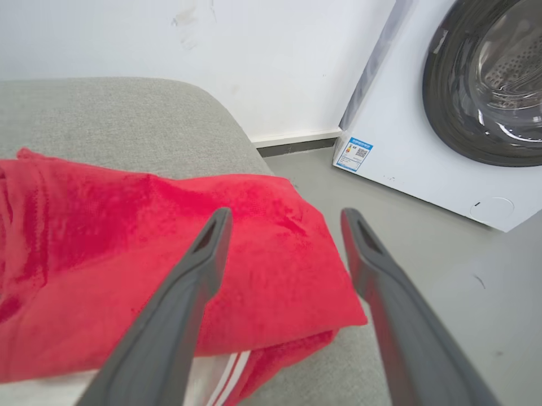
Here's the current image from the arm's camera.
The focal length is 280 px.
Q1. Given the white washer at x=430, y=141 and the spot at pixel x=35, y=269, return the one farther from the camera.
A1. The white washer at x=430, y=141

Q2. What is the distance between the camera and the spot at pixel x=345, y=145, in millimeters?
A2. Around 793 millimeters

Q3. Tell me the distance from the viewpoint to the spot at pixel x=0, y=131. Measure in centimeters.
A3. Around 22.8 centimeters

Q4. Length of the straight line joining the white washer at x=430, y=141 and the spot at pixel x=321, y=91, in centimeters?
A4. Around 32.0 centimeters

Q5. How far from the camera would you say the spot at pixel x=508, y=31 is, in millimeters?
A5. Around 479 millimeters

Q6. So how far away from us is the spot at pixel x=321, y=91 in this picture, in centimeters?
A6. Around 73.8 centimeters

